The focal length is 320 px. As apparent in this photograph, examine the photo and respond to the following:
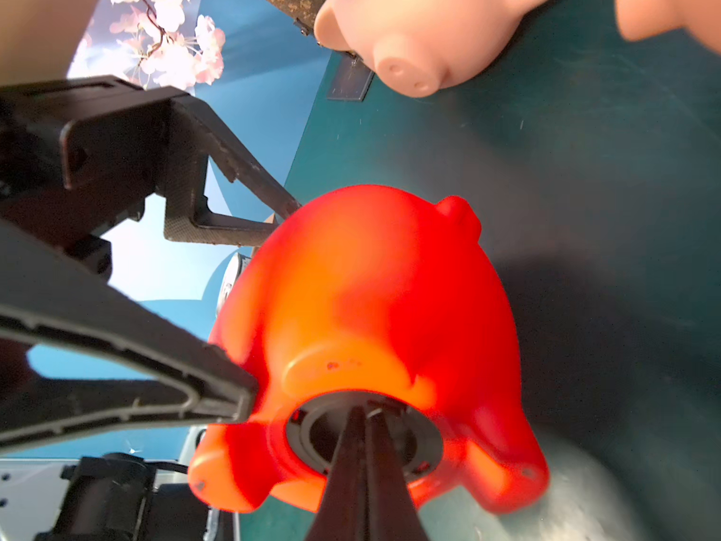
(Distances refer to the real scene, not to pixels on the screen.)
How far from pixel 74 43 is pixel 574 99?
18.4 centimetres

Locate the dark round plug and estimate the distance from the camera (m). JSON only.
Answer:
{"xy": [423, 441], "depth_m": 0.087}

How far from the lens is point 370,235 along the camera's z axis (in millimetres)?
87

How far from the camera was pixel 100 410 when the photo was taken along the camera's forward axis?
0.263ft

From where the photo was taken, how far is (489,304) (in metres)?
0.091

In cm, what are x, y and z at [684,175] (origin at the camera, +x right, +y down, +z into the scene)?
(9.8, -2.7, 9.7)

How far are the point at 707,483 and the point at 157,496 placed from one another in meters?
0.415

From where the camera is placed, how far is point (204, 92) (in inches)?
18.97

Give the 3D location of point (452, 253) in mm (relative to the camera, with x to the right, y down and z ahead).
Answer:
(26, -5, 90)

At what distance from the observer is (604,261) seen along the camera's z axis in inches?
4.30

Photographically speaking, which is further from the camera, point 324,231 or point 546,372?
point 546,372

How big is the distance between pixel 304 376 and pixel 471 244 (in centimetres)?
6.0

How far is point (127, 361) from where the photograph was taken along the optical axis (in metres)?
0.071

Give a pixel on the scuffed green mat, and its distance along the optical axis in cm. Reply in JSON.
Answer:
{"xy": [641, 204], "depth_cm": 10.4}

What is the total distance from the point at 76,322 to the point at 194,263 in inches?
22.65

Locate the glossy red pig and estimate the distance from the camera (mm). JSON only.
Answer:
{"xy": [374, 316], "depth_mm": 74}

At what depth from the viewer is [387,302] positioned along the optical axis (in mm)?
76

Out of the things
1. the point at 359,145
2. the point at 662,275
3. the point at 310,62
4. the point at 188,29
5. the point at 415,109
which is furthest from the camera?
the point at 310,62

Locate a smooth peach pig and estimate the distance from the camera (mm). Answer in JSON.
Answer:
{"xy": [419, 36], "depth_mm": 156}

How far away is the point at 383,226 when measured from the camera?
0.089 metres

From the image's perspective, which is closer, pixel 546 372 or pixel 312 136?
pixel 546 372
